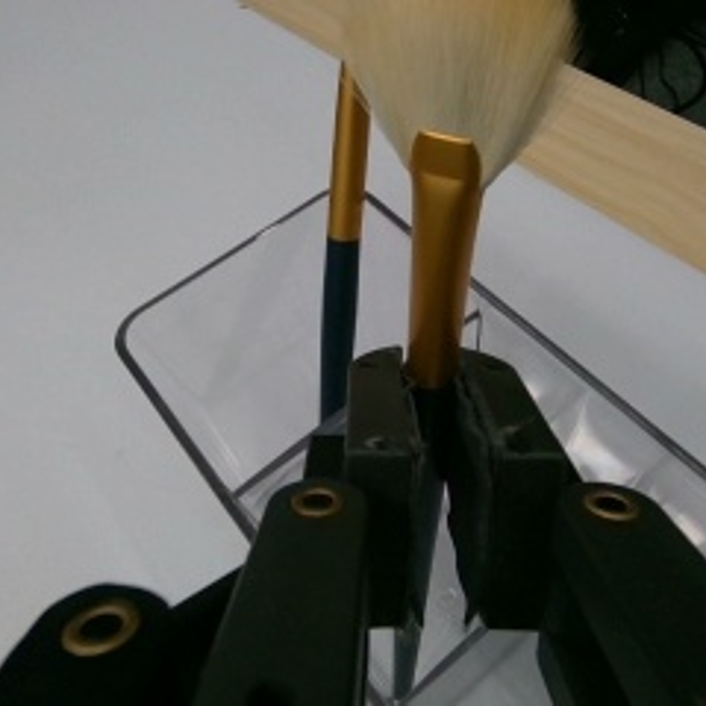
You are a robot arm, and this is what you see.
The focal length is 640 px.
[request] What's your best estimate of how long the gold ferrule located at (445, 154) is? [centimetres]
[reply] 3.6 centimetres
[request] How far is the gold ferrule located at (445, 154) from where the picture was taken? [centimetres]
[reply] 8.3 centimetres
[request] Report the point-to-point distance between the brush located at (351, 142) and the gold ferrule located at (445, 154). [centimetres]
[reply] 3.9 centimetres
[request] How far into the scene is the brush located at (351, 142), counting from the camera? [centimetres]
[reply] 11.8 centimetres
